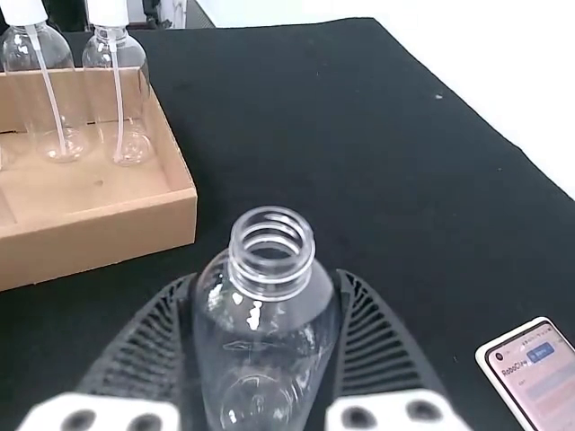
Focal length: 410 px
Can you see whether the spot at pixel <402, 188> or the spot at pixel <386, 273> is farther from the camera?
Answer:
spot at pixel <402, 188>
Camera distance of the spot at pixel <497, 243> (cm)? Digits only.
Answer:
35
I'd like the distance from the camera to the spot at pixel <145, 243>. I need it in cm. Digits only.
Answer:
28
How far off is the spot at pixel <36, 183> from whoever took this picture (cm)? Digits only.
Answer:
31
